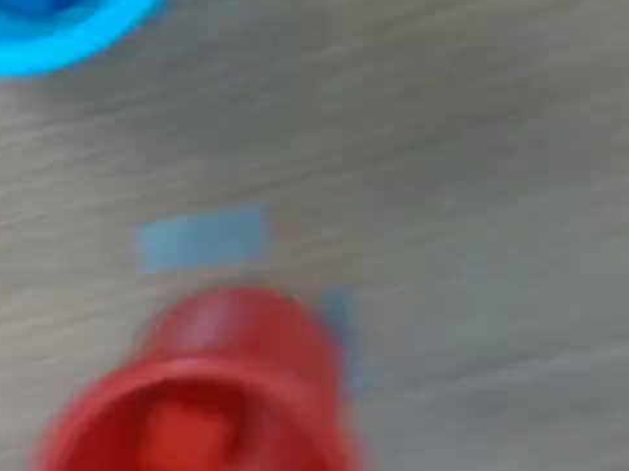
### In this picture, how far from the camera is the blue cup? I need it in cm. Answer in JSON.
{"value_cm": 22}

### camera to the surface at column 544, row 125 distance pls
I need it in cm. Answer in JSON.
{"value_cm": 26}

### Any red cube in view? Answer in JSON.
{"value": true}

